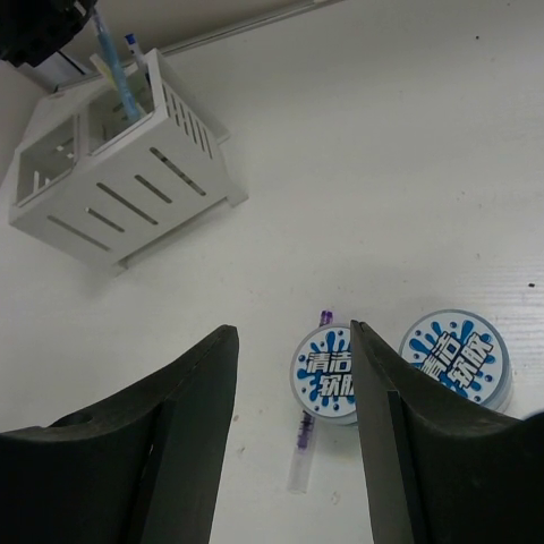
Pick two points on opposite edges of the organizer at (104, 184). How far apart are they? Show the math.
Real size ≈ 22.6 cm
Opposite edges: (11, 225), (209, 112)
Apparent size = √((209 - 11)² + (225 - 112)²) = 228 px
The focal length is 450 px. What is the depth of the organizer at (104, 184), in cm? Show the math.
Depth = focal length × real size / apparent size = 450 × 22.6 / 228 = 44.6 cm
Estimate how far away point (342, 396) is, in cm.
28.3
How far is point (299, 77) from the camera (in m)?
0.52
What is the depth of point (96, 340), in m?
0.49
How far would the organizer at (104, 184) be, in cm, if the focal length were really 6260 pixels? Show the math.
Depth = focal length × real size / apparent size = 6260 × 22.6 / 228 = 620.5 cm
